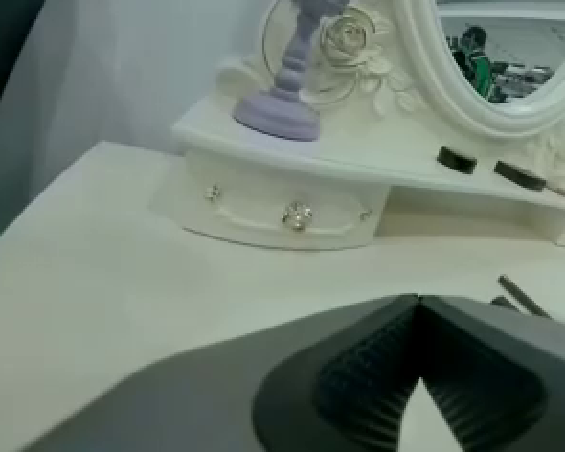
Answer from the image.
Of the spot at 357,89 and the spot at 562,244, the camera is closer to the spot at 357,89.
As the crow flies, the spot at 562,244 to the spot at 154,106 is 67.7 cm.
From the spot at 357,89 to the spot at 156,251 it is 25.3 cm.
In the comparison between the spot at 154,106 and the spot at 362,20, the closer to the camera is the spot at 362,20.
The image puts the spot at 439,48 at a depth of 25.8 cm.
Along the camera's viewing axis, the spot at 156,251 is 22.9 cm out.
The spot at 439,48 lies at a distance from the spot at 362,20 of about 10.3 cm.
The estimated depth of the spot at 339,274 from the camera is 24.6 cm.
